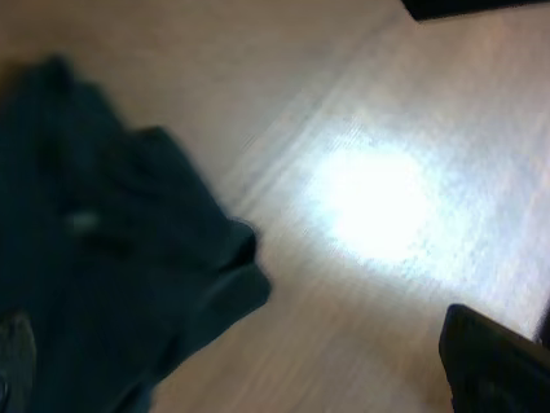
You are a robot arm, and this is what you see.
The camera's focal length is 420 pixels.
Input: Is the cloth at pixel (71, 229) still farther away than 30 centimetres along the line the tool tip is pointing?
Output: No.
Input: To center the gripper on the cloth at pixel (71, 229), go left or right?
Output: left
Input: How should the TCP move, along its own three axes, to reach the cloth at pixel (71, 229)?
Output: Left 9.2 centimetres; down 5.4 centimetres; forward 12.4 centimetres.
